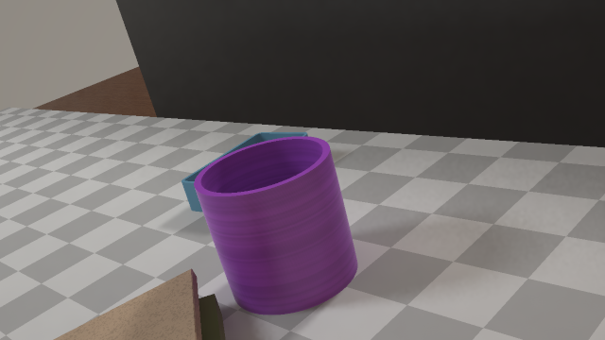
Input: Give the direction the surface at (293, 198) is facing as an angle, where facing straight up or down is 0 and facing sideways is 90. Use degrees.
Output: 90
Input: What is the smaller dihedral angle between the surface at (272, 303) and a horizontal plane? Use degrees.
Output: 88
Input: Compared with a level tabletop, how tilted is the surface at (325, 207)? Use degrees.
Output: 90
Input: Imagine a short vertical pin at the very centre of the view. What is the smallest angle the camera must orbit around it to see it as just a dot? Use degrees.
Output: 69
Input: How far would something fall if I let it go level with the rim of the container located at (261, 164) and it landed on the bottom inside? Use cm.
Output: 6.9
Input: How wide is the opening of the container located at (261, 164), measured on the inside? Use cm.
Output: 7.1
